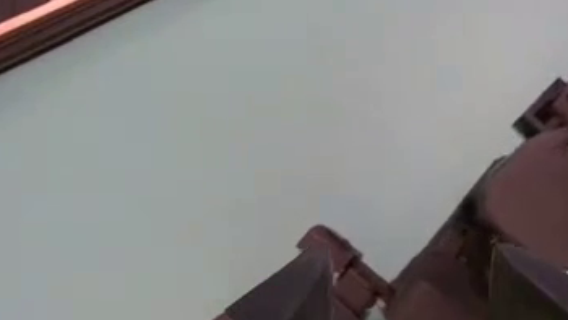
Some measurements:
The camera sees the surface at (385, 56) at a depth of 535 mm.
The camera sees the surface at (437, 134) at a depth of 496 mm.
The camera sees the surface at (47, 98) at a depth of 448 mm.
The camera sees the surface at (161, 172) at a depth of 430 mm.
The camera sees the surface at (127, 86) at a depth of 465 mm.
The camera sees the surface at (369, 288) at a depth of 319 mm.
